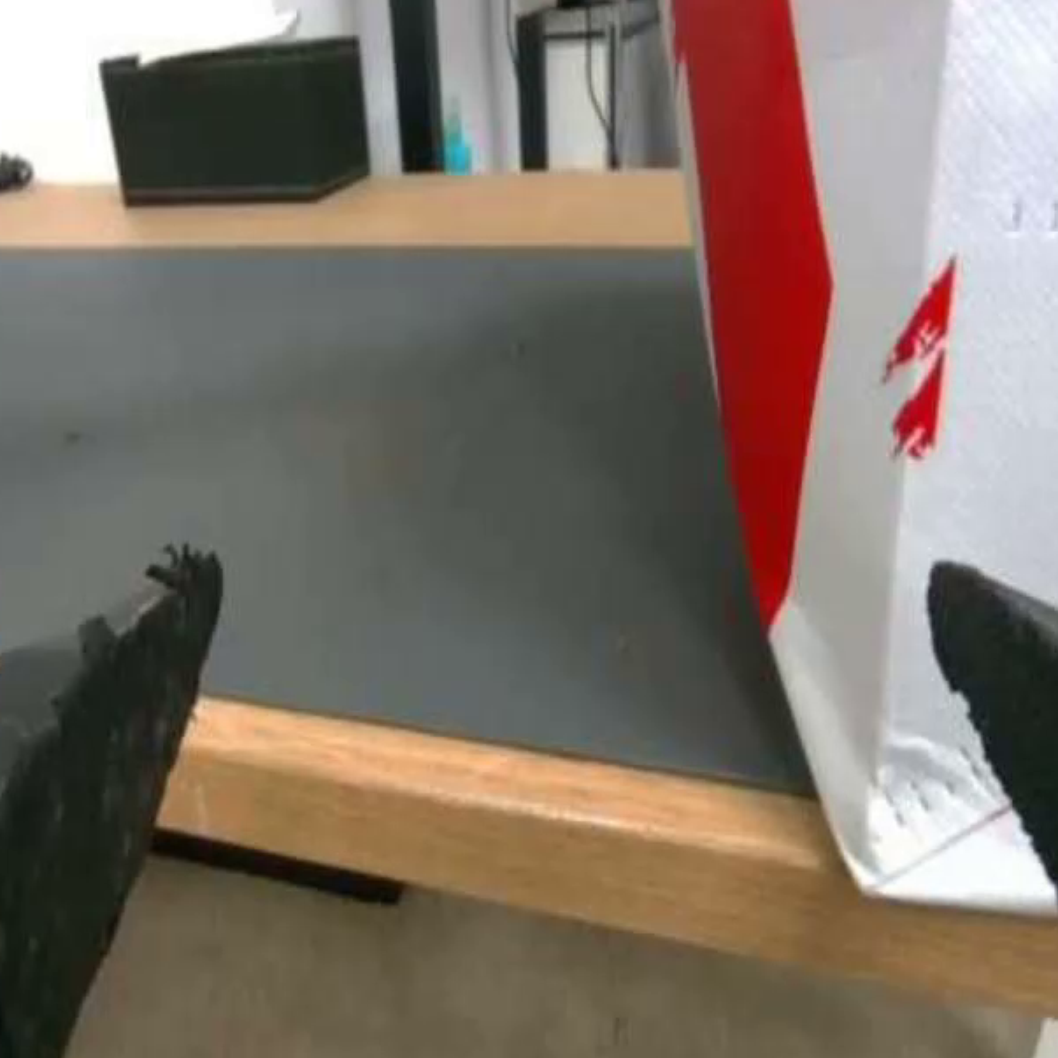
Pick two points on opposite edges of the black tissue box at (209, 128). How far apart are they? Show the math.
True size: about 22.9 cm
Edges: (113, 137), (363, 114)
Size in the image = sqrt((363 - 113)^2 + (137 - 114)^2) = 251 px
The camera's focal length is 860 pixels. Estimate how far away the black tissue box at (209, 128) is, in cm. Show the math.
Depth = focal length * true size / size in the image = 860 * 22.9 / 251 = 78.5 cm
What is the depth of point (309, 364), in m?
0.441
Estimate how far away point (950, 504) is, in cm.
16.9
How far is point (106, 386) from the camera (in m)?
0.437
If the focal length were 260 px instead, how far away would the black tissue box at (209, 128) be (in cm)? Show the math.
Depth = focal length * true size / size in the image = 260 * 22.9 / 251 = 23.7 cm
